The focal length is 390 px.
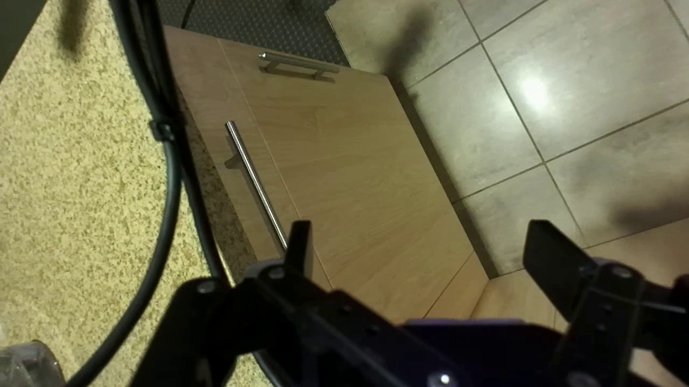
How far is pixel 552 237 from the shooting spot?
0.14m

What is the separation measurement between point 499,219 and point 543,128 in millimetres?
253

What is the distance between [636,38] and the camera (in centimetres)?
85.4

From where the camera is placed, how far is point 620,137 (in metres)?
0.89

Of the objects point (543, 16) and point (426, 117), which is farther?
point (426, 117)

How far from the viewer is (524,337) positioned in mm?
92

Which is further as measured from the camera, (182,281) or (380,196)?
(380,196)

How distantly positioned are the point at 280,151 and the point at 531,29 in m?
0.75

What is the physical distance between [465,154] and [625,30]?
431 mm

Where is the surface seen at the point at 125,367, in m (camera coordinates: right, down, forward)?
(-0.265, 0.209, 0.474)

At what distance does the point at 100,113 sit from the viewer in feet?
1.36

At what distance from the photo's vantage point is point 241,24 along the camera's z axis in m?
1.37

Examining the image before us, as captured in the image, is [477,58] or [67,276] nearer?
[67,276]

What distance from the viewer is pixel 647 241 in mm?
743

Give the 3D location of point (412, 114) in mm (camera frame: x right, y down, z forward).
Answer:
(186, -228, 1122)

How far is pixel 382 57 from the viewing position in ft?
3.75

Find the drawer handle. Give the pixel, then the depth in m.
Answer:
(258,186), 0.435 m

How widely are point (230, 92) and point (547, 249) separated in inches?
18.22
